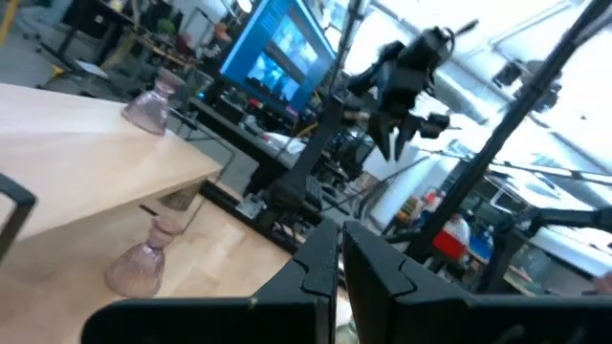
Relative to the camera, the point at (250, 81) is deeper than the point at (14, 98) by 0.92 metres.
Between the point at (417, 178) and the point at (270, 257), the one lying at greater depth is the point at (417, 178).
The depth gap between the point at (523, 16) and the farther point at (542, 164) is 1.13 metres.
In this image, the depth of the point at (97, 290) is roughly 0.35 metres.
